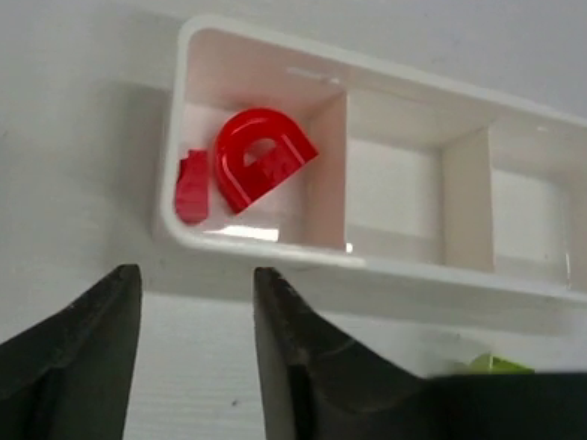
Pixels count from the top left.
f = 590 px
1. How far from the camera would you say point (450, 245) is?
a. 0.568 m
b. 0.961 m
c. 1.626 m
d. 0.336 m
d
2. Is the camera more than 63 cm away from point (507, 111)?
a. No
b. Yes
a
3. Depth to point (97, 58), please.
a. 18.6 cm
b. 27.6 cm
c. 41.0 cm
b
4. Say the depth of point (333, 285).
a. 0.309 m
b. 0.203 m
a
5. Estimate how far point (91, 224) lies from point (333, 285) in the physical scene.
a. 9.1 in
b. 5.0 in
b
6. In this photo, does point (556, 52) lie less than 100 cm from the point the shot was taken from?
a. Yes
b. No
a
